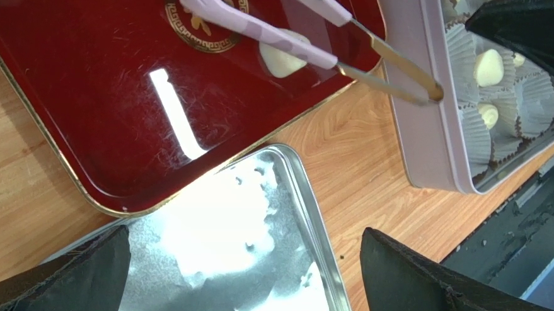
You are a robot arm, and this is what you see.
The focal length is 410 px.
Prompt: How far back from the lens is point (273, 271)?
1. 43.4cm
2. 28.5cm
3. 18.7cm
Response: 2

Prompt: what is distance of point (234, 139) to the camera
1. 2.6cm
2. 12.2cm
3. 5.6cm
4. 26.1cm
Response: 4

Prompt: From where this photo was taken, how far away is point (382, 194)?
1. 70.6cm
2. 34.7cm
3. 143.6cm
Response: 2

Prompt: So how far is point (265, 21) from point (273, 271)?
1. 32.1cm
2. 60.4cm
3. 17.0cm
Response: 3

Prompt: Let me check the distance from point (513, 292) to point (234, 139).
1. 39.0cm
2. 19.6cm
Response: 1

Prompt: Which is nearest the camera out of point (513, 292) and point (265, 21)?
1. point (265, 21)
2. point (513, 292)
Response: 1

